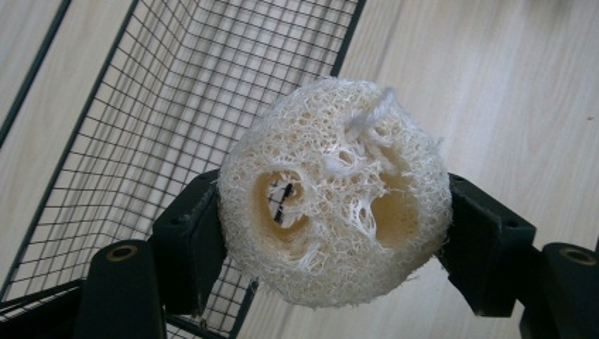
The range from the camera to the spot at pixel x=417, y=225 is 7.7 cm.
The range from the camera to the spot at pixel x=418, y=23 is 27.6 cm.
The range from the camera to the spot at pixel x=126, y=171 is 27.0 cm.
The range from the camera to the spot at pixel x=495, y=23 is 27.4 cm.
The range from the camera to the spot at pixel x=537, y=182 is 25.8 cm.
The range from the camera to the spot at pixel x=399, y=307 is 25.2 cm.
